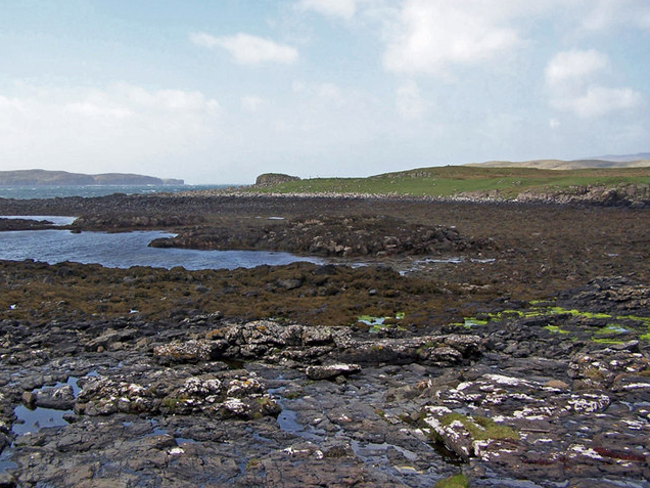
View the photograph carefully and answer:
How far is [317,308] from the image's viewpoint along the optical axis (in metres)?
19.9

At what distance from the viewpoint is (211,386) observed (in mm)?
11724

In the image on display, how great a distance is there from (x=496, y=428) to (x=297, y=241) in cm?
3004

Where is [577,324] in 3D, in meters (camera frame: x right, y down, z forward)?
(8.86, 2.83, 17.08)

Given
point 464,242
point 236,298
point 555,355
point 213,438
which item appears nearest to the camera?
point 213,438

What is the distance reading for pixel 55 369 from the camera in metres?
13.6

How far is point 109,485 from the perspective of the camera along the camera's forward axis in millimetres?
8183

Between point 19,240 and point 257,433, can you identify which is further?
point 19,240

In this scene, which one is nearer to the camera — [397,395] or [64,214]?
[397,395]

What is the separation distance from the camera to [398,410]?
11.1 meters

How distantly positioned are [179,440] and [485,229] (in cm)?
3895

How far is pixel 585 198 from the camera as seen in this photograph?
66759mm

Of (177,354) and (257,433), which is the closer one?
(257,433)

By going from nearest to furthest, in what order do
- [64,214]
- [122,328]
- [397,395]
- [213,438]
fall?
1. [213,438]
2. [397,395]
3. [122,328]
4. [64,214]

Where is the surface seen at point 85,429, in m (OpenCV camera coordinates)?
(-5.06, 3.90, 10.27)

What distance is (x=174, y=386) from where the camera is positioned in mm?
11909

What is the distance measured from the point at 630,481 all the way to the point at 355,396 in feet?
19.1

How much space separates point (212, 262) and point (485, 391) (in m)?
24.5

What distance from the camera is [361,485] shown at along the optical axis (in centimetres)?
818

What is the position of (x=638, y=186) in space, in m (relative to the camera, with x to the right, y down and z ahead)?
(41.81, -7.63, 65.08)

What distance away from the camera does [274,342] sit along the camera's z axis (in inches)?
607

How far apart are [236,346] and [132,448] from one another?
5907 millimetres

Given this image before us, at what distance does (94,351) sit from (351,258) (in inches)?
831
